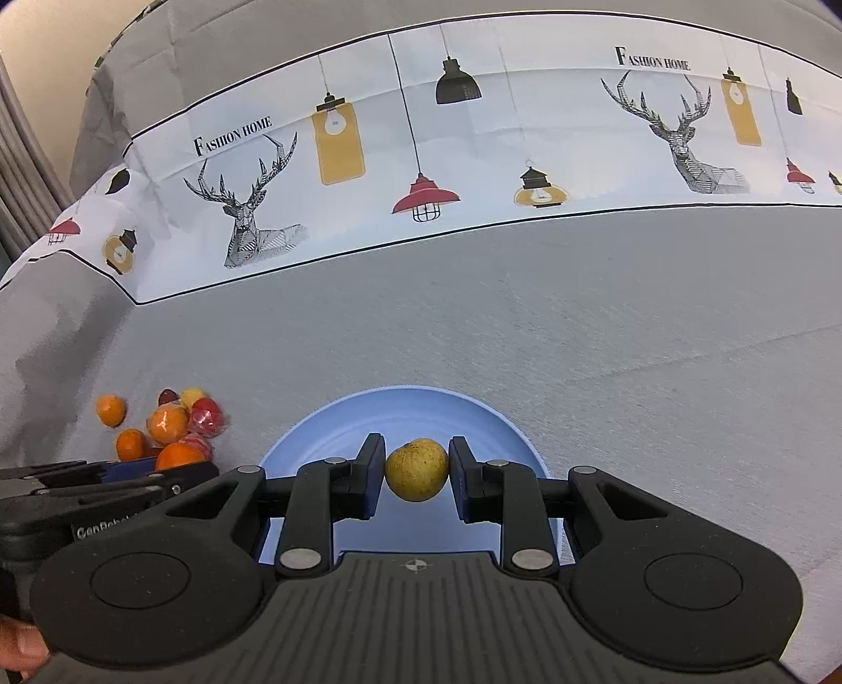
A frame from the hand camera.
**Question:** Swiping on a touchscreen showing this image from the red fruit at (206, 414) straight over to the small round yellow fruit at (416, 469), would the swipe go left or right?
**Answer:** Right.

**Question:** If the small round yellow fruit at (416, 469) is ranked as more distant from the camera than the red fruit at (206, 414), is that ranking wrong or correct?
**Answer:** Wrong.

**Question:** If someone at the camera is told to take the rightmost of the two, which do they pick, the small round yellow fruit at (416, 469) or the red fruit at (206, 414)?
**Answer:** The small round yellow fruit.

